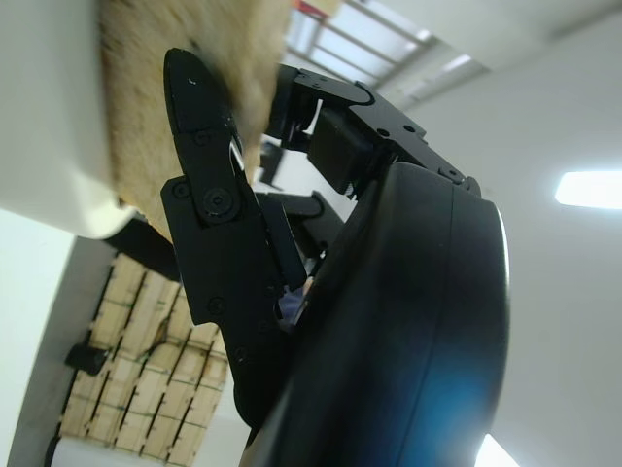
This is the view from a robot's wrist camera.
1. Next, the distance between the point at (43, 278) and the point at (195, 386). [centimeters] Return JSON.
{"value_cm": 277.3}
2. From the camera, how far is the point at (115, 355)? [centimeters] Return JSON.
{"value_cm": 219.6}
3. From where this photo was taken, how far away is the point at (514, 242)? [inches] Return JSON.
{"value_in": 77.9}
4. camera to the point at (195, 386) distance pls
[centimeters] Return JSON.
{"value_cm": 272.7}
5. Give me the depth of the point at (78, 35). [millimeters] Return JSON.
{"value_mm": 89}
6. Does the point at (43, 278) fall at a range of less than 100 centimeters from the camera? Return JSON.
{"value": true}
